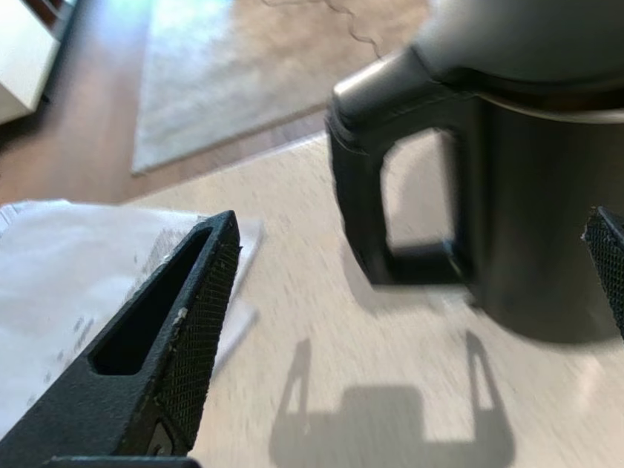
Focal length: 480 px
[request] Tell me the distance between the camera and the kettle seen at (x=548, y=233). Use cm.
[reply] Roughly 19.1 cm from the viewpoint.
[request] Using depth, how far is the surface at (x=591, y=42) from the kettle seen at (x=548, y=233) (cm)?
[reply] 7.9 cm or so.
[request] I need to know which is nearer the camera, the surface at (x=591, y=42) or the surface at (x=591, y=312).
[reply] The surface at (x=591, y=42) is in front.
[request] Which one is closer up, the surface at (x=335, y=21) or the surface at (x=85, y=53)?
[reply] The surface at (x=335, y=21) is closer.
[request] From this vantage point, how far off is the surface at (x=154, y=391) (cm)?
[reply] About 7.6 cm from the camera.
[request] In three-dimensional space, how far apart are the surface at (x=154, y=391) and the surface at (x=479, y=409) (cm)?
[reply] approx 23.9 cm
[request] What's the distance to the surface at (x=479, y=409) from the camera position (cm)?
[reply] The camera is 26.7 cm from the surface at (x=479, y=409).
